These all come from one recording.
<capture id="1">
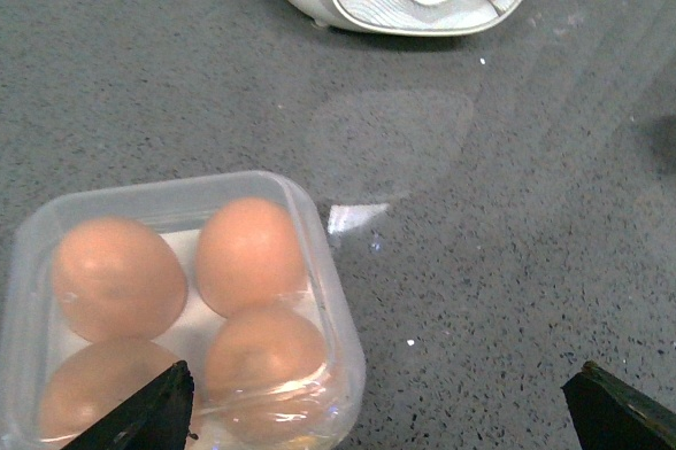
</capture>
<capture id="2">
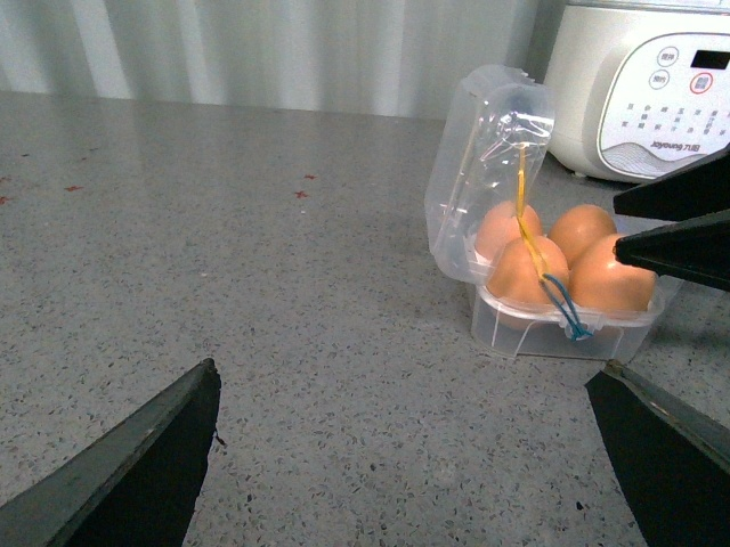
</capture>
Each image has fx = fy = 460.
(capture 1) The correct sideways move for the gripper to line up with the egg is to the left.
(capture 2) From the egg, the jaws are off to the left as seen in the photo.
